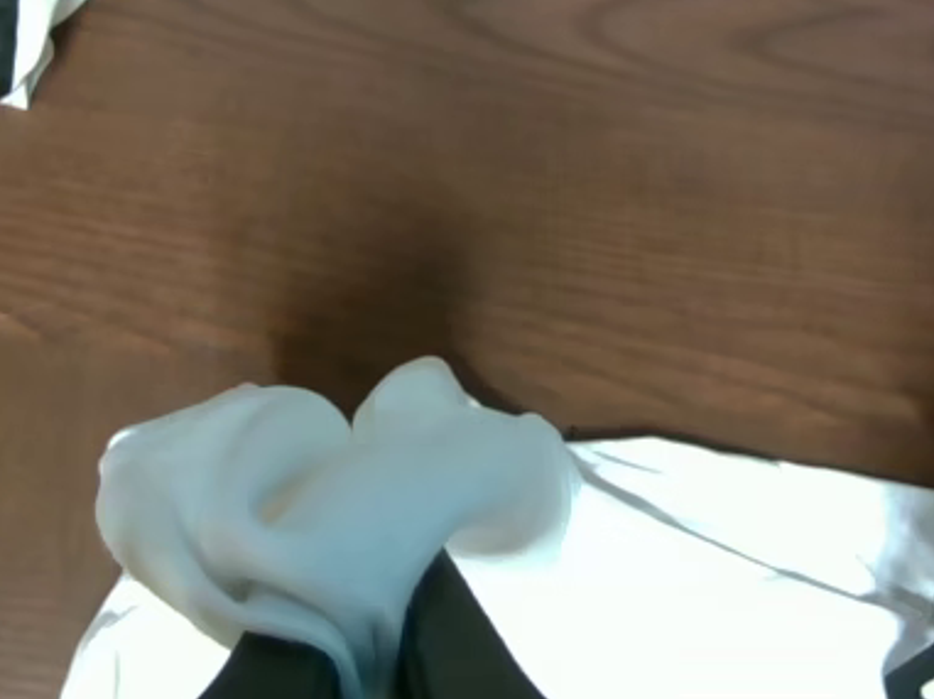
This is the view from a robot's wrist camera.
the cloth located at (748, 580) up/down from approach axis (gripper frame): 228mm down
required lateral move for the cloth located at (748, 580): right
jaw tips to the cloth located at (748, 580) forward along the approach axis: 210mm
